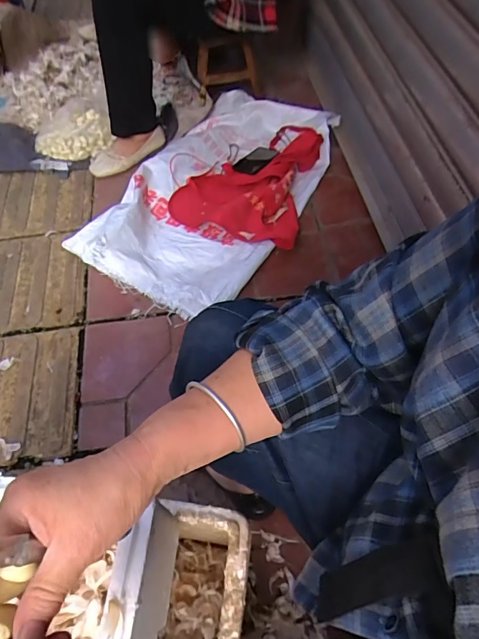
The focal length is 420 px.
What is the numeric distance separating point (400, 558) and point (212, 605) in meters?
0.431

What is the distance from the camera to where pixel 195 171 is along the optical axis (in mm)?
1215

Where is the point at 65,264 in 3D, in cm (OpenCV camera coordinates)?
(-44.5, -14.0, 107.6)

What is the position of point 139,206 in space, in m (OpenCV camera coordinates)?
(-0.257, -0.288, 1.077)

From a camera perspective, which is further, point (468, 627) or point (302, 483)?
point (302, 483)

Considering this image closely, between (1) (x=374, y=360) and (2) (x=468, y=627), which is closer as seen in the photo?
(2) (x=468, y=627)

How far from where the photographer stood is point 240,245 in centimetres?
106.8

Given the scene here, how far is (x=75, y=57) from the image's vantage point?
163.1cm

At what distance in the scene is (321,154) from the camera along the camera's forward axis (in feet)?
4.080

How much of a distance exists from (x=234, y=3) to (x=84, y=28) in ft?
3.000

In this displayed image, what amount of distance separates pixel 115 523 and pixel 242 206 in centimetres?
94.6

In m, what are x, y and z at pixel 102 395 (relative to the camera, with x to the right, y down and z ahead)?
(-0.286, 0.159, 0.881)

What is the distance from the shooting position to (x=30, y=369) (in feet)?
2.988

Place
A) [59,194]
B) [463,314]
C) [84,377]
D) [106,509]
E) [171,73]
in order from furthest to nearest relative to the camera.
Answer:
[171,73] > [59,194] > [84,377] > [106,509] > [463,314]

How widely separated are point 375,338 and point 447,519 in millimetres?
146

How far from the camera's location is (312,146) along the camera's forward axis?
119.4cm

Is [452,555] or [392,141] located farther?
[392,141]

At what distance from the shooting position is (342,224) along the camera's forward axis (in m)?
1.135

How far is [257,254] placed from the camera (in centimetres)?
105.1

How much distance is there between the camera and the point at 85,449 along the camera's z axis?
0.813 m

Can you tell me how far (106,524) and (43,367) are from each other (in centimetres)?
74.6

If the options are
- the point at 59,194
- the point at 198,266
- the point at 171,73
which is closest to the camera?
the point at 198,266

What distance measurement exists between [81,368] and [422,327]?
0.783m
